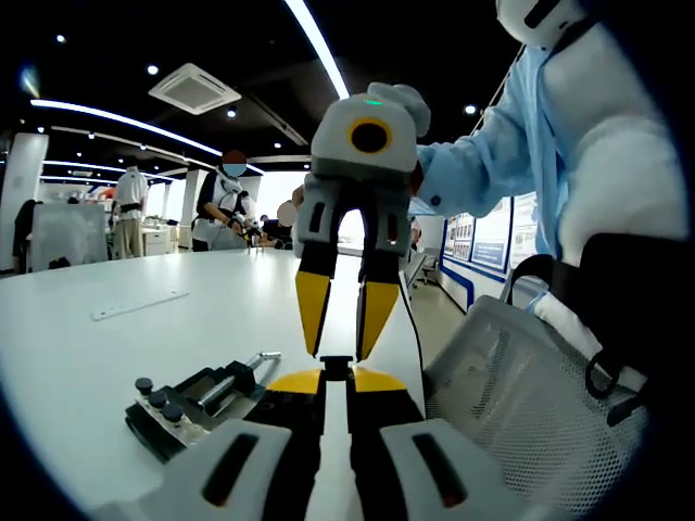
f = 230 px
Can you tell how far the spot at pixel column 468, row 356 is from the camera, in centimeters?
26.1 centimeters
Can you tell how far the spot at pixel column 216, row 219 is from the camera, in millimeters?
1396 millimeters
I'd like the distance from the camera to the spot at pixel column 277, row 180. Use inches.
218.4 inches
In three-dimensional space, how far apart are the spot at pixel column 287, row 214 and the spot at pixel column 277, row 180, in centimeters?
387.3 centimeters
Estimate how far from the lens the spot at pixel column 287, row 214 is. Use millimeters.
2256 millimeters
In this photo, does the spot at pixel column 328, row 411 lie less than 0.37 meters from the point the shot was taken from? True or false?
true
